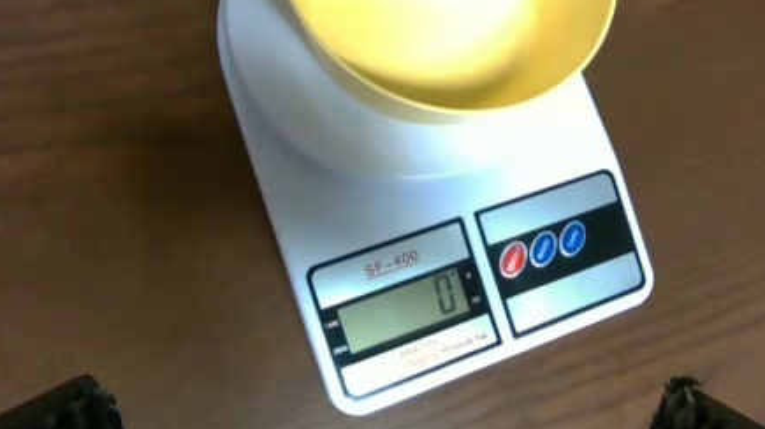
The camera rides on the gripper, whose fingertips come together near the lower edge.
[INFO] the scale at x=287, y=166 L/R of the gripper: left
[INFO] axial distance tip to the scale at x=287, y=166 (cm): 14
